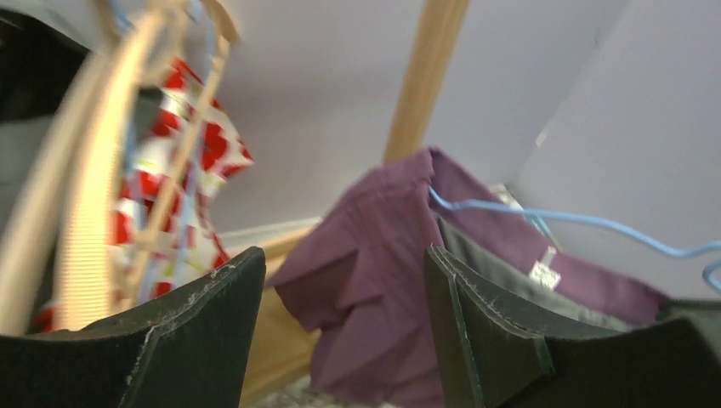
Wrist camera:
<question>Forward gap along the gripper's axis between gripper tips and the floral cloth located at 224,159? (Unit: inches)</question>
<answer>Approx. 11.9 inches.</answer>
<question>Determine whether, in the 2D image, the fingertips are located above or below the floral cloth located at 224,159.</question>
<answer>Below.</answer>
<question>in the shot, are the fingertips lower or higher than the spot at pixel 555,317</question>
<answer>Higher.</answer>
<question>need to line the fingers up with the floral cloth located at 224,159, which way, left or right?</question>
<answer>Left.</answer>
